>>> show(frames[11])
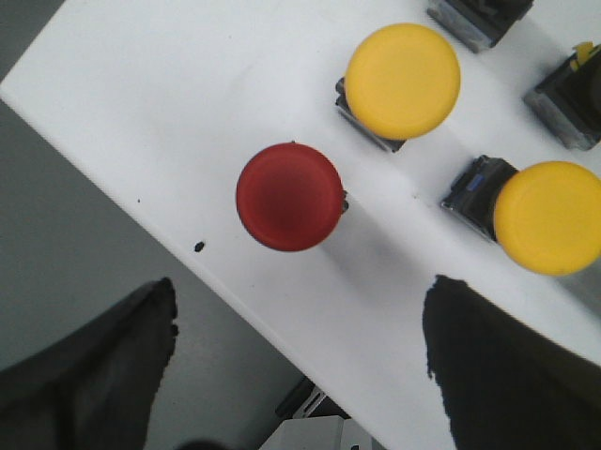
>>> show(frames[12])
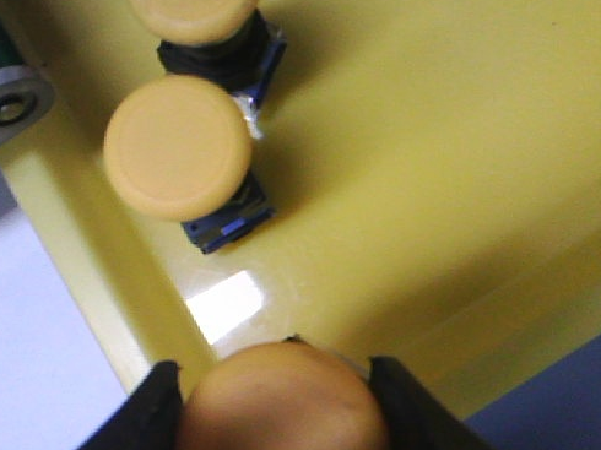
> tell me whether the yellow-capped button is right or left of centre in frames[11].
Right
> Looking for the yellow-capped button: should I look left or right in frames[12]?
Left
